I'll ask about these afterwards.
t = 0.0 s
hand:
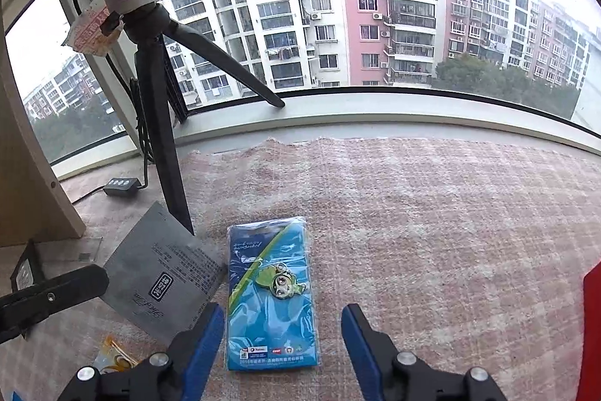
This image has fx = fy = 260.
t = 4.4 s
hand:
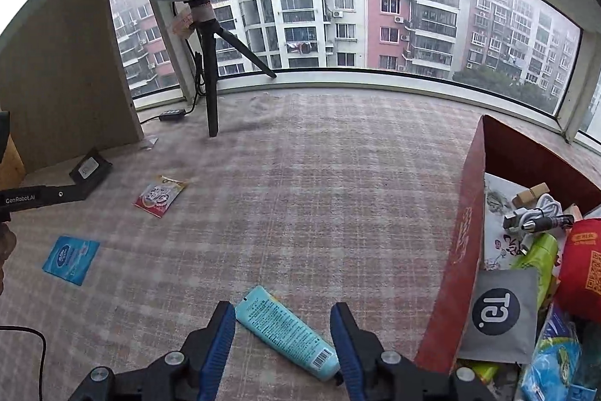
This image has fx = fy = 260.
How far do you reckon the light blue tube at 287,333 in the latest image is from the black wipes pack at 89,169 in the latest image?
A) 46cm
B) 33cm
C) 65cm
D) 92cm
A
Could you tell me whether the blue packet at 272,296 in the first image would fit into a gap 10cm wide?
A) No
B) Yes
B
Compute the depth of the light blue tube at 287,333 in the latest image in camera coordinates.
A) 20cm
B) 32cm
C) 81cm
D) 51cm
A
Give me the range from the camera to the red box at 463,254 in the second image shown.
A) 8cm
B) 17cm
B
